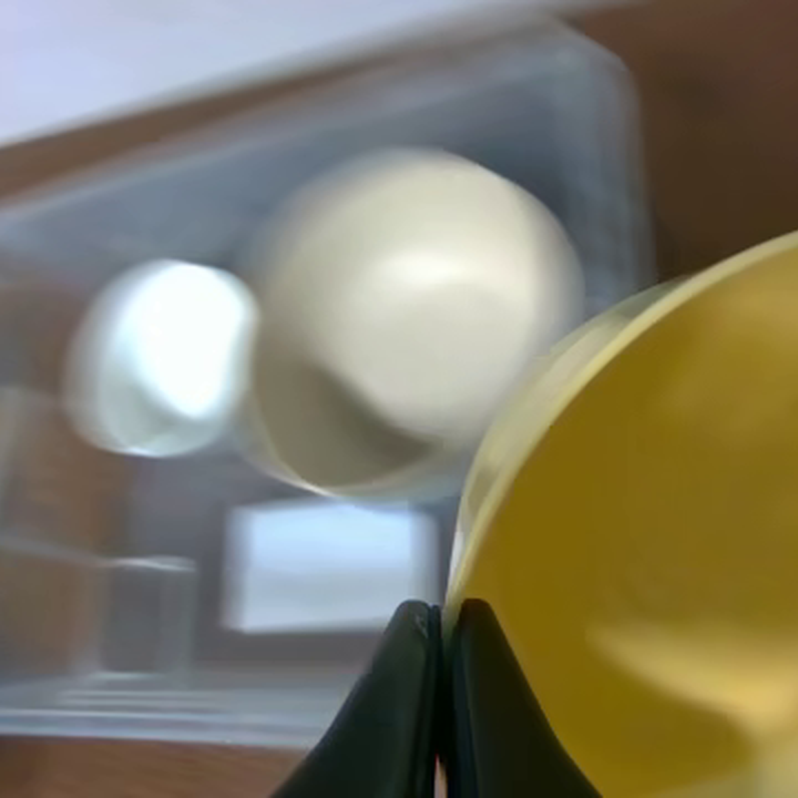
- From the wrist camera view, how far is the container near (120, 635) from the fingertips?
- Approximately 42.6 cm.
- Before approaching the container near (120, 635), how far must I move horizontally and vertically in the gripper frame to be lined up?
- Left 20.2 cm and down 25.4 cm.
